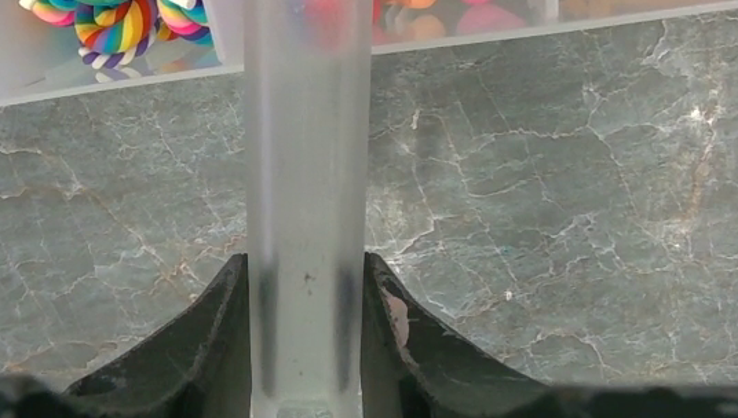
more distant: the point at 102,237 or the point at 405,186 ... point at 102,237
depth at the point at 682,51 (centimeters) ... 17.0
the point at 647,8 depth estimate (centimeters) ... 13.7
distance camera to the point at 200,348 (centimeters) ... 8.7
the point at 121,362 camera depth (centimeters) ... 8.4
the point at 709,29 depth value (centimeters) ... 16.7
